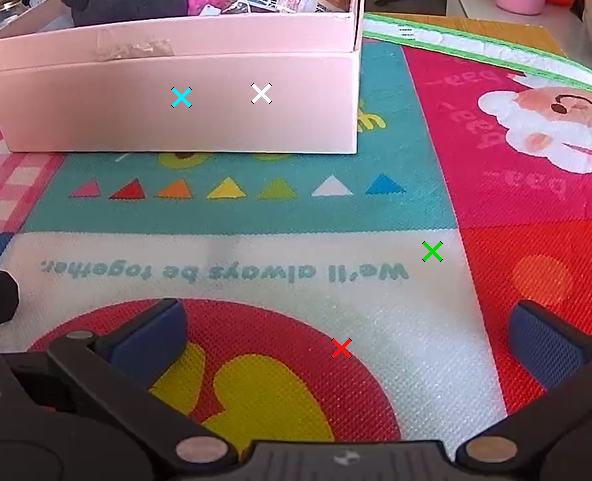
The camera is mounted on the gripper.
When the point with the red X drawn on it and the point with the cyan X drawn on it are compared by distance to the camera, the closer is the point with the red X drawn on it.
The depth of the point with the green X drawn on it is 17.8 cm.
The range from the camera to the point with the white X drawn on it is 20.7 cm.
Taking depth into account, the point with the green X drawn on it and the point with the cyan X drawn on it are 12.8 cm apart.
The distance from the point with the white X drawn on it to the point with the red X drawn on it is 11.6 cm.
